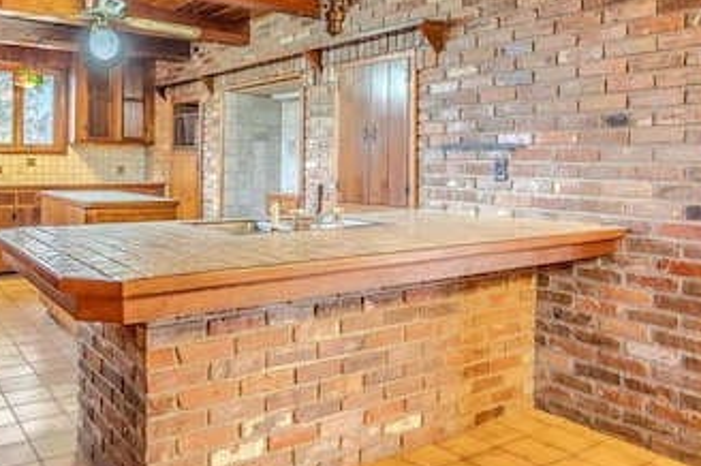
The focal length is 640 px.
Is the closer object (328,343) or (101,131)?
(328,343)

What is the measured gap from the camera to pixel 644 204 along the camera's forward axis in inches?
119

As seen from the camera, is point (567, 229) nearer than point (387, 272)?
No

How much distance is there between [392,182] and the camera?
4288 mm

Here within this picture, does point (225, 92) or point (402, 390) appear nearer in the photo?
point (402, 390)

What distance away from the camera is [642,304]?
3.09 m

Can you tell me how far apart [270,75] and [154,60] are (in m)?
2.47

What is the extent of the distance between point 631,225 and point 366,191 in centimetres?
190

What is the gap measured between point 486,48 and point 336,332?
6.20ft

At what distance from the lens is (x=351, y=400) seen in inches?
107

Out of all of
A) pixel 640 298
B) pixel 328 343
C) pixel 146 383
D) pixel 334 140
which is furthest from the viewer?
pixel 334 140

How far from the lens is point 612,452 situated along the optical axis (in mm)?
3058

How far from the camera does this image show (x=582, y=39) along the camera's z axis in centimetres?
313

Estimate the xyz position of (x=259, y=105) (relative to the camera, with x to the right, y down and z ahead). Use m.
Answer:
(-0.96, -1.34, 6.49)

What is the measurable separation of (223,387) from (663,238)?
2.00m

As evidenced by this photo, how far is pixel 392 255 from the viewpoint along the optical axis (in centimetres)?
231

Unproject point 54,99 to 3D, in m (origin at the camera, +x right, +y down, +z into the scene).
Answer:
(-3.39, -1.52, 6.83)

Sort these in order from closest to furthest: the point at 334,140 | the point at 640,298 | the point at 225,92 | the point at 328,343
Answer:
1. the point at 328,343
2. the point at 640,298
3. the point at 334,140
4. the point at 225,92

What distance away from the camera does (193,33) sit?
529 cm

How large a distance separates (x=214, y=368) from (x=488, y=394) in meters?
1.54

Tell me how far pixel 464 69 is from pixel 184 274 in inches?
95.5

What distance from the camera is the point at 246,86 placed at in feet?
19.4

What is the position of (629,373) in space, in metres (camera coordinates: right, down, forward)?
(1.24, 0.62, 3.15)
